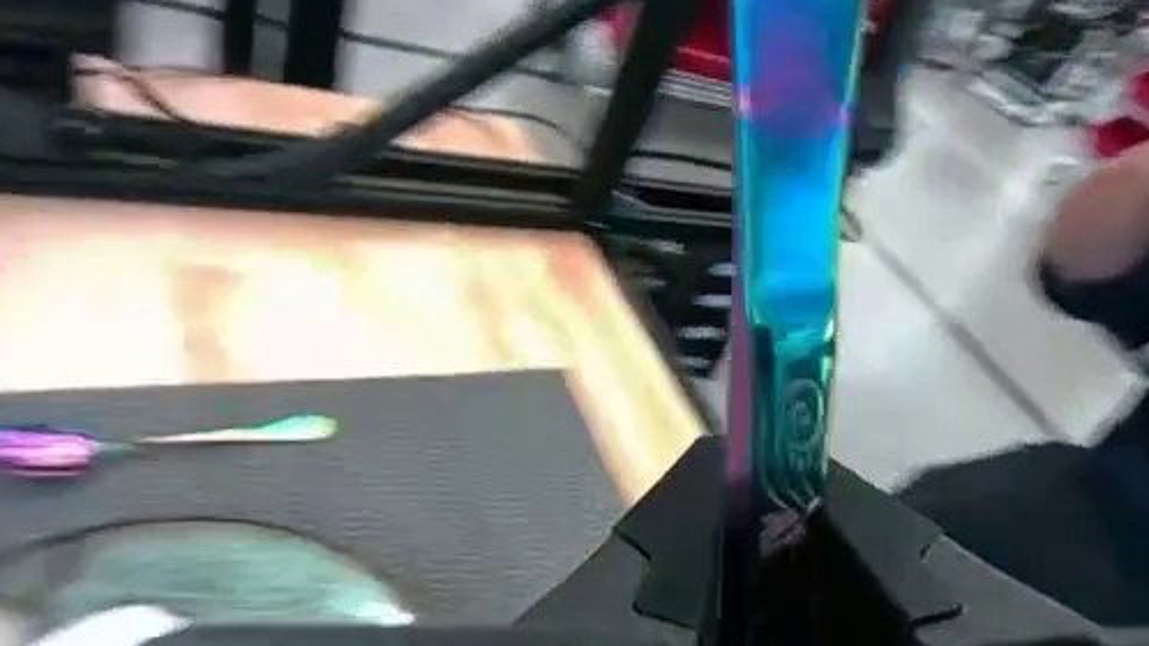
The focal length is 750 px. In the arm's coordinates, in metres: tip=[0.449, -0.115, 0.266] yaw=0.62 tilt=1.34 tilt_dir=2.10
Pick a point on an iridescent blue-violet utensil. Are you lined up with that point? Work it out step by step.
Iridescent blue-violet utensil: pixel (785, 174)
Where the gripper would land if lowered straight down: below the picture
Offset right in the picture: about -0.019 m
Offset up in the picture: about -0.012 m (measured parallel to the ground, though from here the point appears above the landing spot)
Picture right, in the arm's axes = (cos(yaw), sin(yaw)) = (cos(0.62), sin(0.62)) = (0.814, 0.581)
Picture up, in the arm's axes = (-sin(yaw), cos(yaw)) = (-0.581, 0.814)
Move = offset right * picture right + offset up * picture up = -0.019 * (0.814, 0.581) + (-0.012) * (-0.581, 0.814) = (-0.008, -0.021) m
New position = tip + move = (0.449, -0.115) + (-0.008, -0.021) = (0.441, -0.136) m
Length of the move = sqrt((-0.008)^2 + (-0.021)^2) = 0.022 m
Lined up (within 0.02 m)? 0.022 >= 0.02, so no
